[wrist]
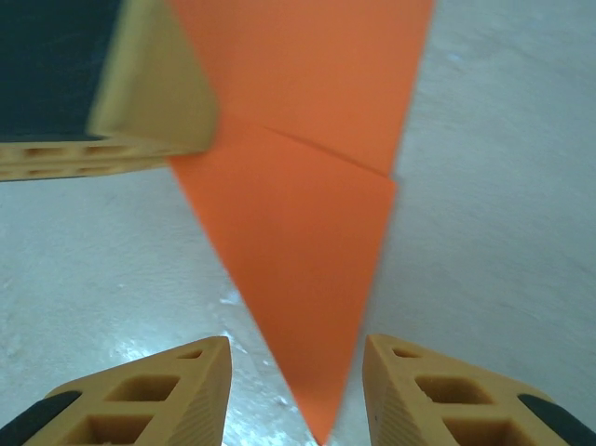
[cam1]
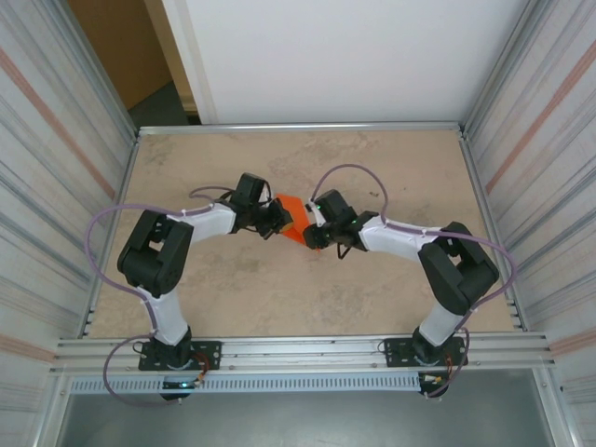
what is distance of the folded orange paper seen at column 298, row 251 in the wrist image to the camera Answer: ~13.8 centimeters.
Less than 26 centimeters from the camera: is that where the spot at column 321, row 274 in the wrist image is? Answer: Yes.
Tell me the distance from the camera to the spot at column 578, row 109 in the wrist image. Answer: ~13.0 centimeters.
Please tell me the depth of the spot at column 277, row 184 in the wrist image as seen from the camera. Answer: ~13.9 centimeters.
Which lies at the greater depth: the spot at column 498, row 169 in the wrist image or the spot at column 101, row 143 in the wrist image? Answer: The spot at column 498, row 169 in the wrist image.
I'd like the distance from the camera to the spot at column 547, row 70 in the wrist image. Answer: ~13.4 centimeters.
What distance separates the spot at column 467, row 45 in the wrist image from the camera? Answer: ~14.0 centimeters.
